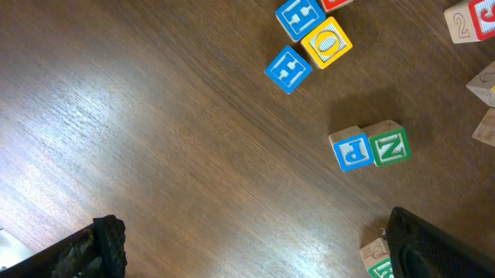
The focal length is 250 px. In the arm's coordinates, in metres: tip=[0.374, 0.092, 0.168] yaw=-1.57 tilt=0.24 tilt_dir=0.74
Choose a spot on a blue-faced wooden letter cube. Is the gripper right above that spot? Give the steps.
Blue-faced wooden letter cube: at (289, 69)
Going straight down, the gripper lands at: (274, 125)
Offset right in the image ≈ 0.013 m
Offset up in the image ≈ 0.057 m
Image right, in the arm's axes = (cos(yaw), sin(yaw)) = (cos(-1.57), sin(-1.57)) = (0.001, -1.000)
Image up, in the arm's axes = (-sin(yaw), cos(yaw)) = (1.000, 0.001)
Move = offset right · image right + offset up · image up = 0.013 · (0.001, -1.000) + 0.057 · (1.000, 0.001) = (0.057, -0.013) m
New position = tip + move = (0.374, 0.092) + (0.057, -0.013) = (0.431, 0.079) m
Length of the move = √(0.057² + (-0.013)²) = 0.058 m
Lined up (within 0.02 m)? 0.058 ≥ 0.02, so no
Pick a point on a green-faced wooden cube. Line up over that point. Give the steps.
Green-faced wooden cube: at (385, 133)
Going straight down, the gripper lands at: (274, 125)
Offset right in the image ≈ 0.099 m
Offset up in the image ≈ 0.004 m
Image right, in the arm's axes = (cos(yaw), sin(yaw)) = (cos(-1.57), sin(-1.57)) = (0.001, -1.000)
Image up, in the arm's axes = (-sin(yaw), cos(yaw)) = (1.000, 0.001)
Move = offset right · image right + offset up · image up = 0.099 · (0.001, -1.000) + 0.004 · (1.000, 0.001) = (0.004, -0.099) m
New position = tip + move = (0.374, 0.092) + (0.004, -0.099) = (0.378, -0.007) m
Length of the move = √(0.004² + (-0.099)²) = 0.099 m
Lined up already (within 0.02 m)? 0.099 ≥ 0.02, so no
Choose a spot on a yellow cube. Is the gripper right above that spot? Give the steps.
Yellow cube: at (327, 43)
Going straight down, the gripper lands at: (274, 125)
Offset right in the image ≈ 0.043 m
Offset up in the image ≈ 0.078 m
Image right, in the arm's axes = (cos(yaw), sin(yaw)) = (cos(-1.57), sin(-1.57)) = (0.001, -1.000)
Image up, in the arm's axes = (-sin(yaw), cos(yaw)) = (1.000, 0.001)
Move = offset right · image right + offset up · image up = 0.043 · (0.001, -1.000) + 0.078 · (1.000, 0.001) = (0.078, -0.043) m
New position = tip + move = (0.374, 0.092) + (0.078, -0.043) = (0.452, 0.049) m
Length of the move = √(0.078² + (-0.043)²) = 0.089 m
Lined up (within 0.02 m)? 0.089 ≥ 0.02, so no
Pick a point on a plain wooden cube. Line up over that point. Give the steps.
Plain wooden cube: at (480, 85)
Going straight down, the gripper lands at: (274, 125)
Offset right in the image ≈ 0.172 m
Offset up in the image ≈ 0.046 m
Image right, in the arm's axes = (cos(yaw), sin(yaw)) = (cos(-1.57), sin(-1.57)) = (0.001, -1.000)
Image up, in the arm's axes = (-sin(yaw), cos(yaw)) = (1.000, 0.001)
Move = offset right · image right + offset up · image up = 0.172 · (0.001, -1.000) + 0.046 · (1.000, 0.001) = (0.046, -0.172) m
New position = tip + move = (0.374, 0.092) + (0.046, -0.172) = (0.420, -0.080) m
Length of the move = √(0.046² + (-0.172)²) = 0.178 m
Lined up already (within 0.02 m)? 0.178 ≥ 0.02, so no
